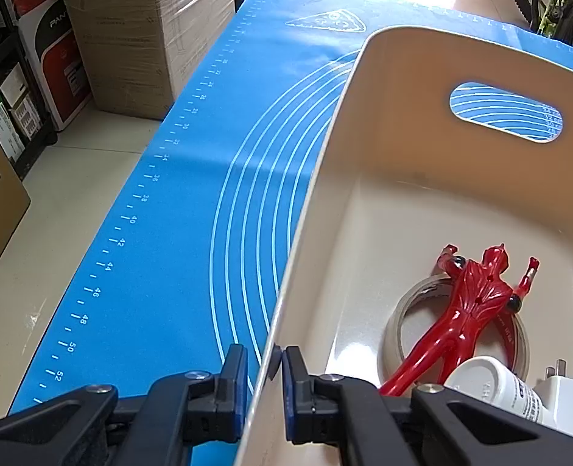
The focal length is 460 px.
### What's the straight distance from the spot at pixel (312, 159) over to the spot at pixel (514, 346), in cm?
My estimate is 18.8 cm.

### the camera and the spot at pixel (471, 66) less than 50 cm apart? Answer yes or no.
yes

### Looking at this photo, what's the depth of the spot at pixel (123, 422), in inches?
I'd say 3.3 in.

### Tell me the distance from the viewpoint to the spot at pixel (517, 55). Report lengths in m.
Estimated at 0.230 m.

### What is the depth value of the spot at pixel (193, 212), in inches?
Approximately 11.6 in.

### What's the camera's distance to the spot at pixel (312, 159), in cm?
About 32.7 cm.

